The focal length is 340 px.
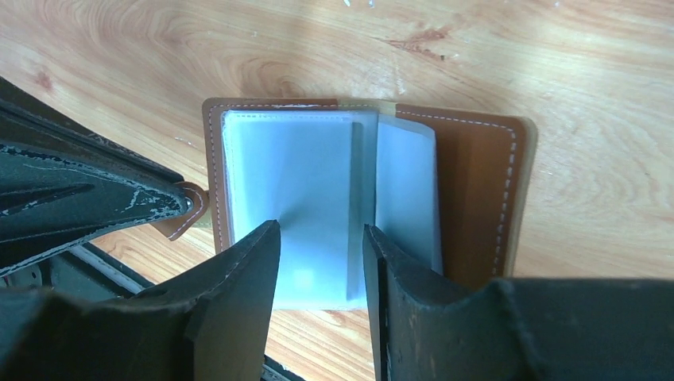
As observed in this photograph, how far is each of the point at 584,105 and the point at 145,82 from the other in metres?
0.220

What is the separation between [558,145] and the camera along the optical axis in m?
0.127

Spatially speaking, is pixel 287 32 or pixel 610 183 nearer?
pixel 610 183

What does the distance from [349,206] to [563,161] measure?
8.4cm

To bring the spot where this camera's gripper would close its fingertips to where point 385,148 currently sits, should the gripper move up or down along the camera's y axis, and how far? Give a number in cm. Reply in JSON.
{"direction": "up", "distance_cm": 3.4}

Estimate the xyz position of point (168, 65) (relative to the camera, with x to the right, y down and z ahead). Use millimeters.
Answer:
(-93, -70, 191)

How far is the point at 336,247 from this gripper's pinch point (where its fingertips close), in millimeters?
12

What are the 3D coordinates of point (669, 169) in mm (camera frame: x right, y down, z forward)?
(115, -7, 116)

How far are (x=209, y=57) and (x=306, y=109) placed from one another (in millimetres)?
76

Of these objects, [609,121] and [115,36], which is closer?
[609,121]

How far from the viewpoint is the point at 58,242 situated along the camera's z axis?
0.125 meters

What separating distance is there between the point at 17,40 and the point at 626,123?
1.172 feet

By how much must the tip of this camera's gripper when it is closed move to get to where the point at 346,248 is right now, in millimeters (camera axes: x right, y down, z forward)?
(12, 9, 3)

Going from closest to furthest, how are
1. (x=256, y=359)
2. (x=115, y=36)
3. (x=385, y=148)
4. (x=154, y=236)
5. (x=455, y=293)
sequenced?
(x=455, y=293)
(x=256, y=359)
(x=385, y=148)
(x=115, y=36)
(x=154, y=236)

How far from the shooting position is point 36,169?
10.8 cm

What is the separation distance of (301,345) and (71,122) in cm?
16.5

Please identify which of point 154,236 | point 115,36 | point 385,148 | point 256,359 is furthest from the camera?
point 154,236

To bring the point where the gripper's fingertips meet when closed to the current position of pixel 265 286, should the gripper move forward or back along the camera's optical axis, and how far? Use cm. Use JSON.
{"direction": "back", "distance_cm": 3.0}

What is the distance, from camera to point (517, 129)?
128 millimetres

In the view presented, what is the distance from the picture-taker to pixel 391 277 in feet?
0.275

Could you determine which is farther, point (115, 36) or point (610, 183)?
point (115, 36)

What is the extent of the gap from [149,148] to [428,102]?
0.565 feet

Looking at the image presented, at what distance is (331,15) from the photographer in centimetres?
14.8

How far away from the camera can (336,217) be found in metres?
0.149

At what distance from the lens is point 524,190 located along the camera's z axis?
13.4 cm

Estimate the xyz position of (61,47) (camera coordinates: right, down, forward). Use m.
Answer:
(-0.180, -0.094, 0.224)

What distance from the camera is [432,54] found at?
0.445ft
